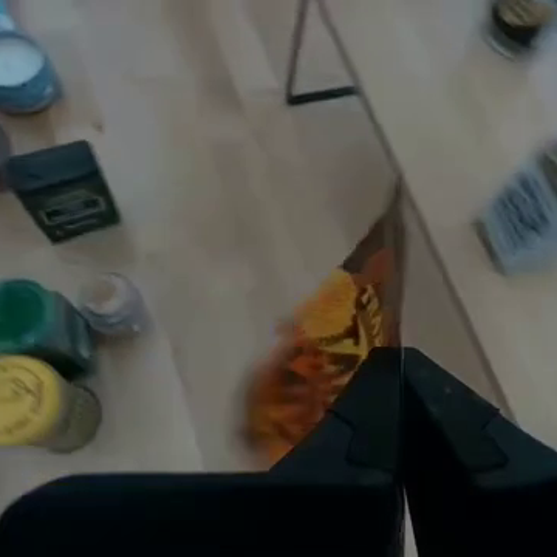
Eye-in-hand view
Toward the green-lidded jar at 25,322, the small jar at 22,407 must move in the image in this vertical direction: up.
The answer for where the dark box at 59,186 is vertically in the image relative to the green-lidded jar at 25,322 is up.
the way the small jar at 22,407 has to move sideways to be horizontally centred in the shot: right.
